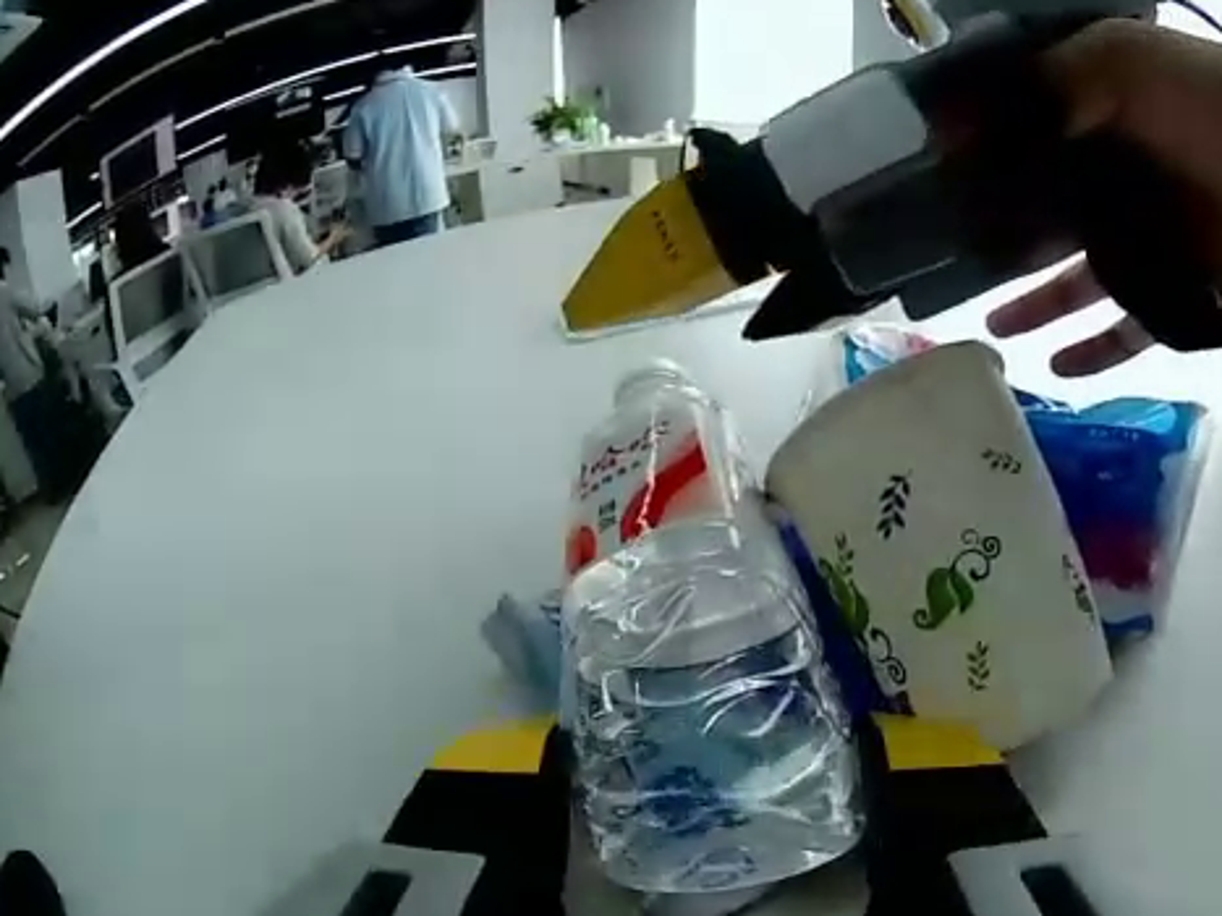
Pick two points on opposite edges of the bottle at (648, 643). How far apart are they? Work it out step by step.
Real span: about 5.3 cm
Edges: (564, 672), (803, 592)
Span in the image = sqrt((803 - 564)^2 + (672 - 592)^2) = 252 px
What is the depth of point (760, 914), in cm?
10.0
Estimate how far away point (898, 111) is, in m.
0.091
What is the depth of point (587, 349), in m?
0.337
